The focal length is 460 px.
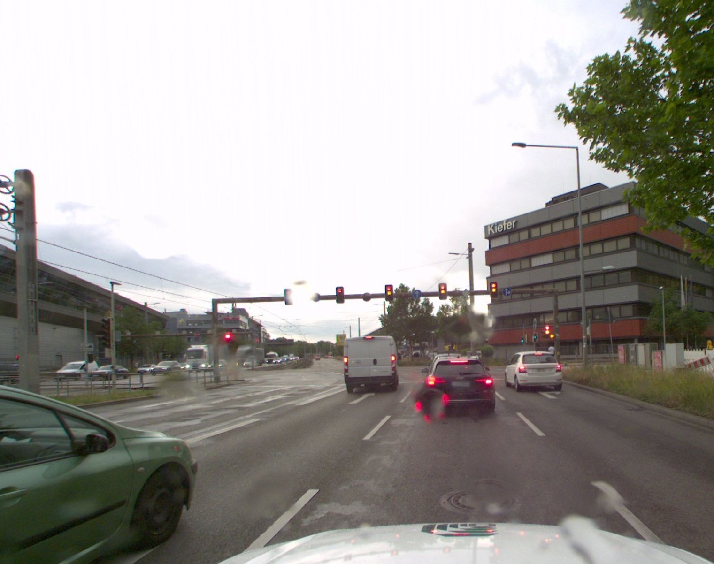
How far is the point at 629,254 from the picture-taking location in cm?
4841

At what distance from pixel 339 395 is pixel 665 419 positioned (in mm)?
11472

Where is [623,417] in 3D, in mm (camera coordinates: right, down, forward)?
(5549, 2758, 8392)

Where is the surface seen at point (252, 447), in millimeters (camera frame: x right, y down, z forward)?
(-1666, 2682, 7659)

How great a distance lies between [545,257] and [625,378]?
159 feet

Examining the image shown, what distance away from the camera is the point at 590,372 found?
52.4 ft

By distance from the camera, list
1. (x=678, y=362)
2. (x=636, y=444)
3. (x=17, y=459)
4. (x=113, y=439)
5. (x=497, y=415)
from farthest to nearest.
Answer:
(x=678, y=362), (x=497, y=415), (x=636, y=444), (x=113, y=439), (x=17, y=459)

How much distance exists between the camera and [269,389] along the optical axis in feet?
72.0

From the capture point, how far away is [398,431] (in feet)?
27.3

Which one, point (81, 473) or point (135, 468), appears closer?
point (81, 473)

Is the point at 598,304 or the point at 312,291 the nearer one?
the point at 312,291

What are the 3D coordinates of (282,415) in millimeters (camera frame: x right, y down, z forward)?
(-1753, 3264, 11436)

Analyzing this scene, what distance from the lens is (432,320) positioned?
58.8 metres

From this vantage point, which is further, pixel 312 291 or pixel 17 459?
pixel 312 291

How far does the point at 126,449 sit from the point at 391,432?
5405mm

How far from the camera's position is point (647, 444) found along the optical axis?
19.6 feet

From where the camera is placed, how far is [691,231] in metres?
9.02

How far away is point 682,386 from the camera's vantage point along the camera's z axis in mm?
9926

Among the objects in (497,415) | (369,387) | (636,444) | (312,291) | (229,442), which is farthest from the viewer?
(312,291)

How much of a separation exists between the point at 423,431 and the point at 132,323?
76975mm

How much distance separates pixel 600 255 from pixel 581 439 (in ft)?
170

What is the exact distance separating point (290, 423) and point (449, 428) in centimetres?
366

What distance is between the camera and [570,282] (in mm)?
55257
